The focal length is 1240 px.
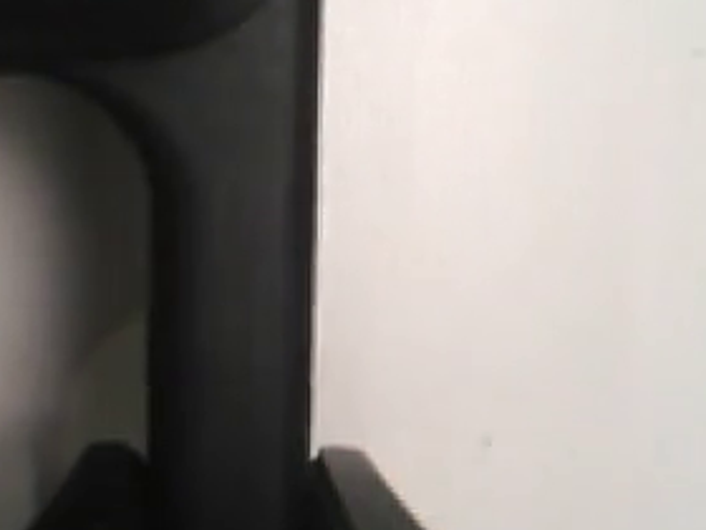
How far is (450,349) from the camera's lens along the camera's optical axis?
0.499ft

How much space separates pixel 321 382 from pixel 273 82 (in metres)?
0.057

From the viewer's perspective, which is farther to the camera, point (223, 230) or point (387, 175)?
point (387, 175)

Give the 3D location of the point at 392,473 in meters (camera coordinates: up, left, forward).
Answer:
(-0.025, -0.005, 0.153)

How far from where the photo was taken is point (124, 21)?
0.293 ft

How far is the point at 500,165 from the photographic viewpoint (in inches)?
5.90

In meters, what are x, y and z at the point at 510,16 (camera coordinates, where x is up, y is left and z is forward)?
(0.029, -0.018, 0.147)

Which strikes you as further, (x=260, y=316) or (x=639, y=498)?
(x=639, y=498)

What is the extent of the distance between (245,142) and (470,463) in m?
0.068

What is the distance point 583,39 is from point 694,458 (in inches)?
2.12

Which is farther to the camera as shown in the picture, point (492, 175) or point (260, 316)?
point (492, 175)

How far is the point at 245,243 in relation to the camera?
0.333ft

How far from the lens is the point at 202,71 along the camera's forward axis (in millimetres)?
98

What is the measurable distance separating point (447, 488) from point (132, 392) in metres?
0.042

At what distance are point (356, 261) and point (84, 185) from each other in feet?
0.111

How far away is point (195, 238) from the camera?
0.101 m

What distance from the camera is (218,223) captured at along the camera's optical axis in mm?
101

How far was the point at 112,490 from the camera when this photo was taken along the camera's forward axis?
101 mm

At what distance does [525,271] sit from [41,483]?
0.204 feet

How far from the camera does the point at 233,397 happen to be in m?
0.103

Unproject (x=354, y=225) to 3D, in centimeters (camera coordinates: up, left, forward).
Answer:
(0.5, 0.0, 14.7)
